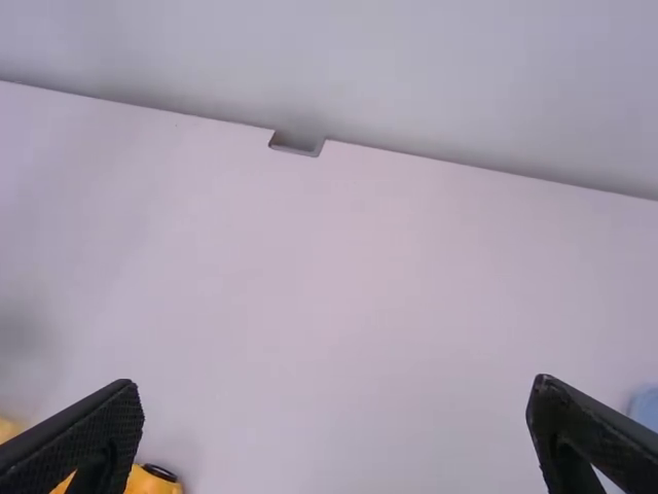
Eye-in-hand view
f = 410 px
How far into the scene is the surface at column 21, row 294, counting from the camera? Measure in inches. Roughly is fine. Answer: 16 inches.
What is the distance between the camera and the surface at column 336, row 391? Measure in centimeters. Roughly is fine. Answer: Depth: 34 centimeters.
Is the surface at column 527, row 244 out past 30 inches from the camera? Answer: No
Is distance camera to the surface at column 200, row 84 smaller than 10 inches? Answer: No
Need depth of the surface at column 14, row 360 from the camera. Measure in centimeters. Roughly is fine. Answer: Its depth is about 36 centimeters.
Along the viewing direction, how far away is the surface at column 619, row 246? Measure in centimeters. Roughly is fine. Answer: Maybe 39 centimeters.
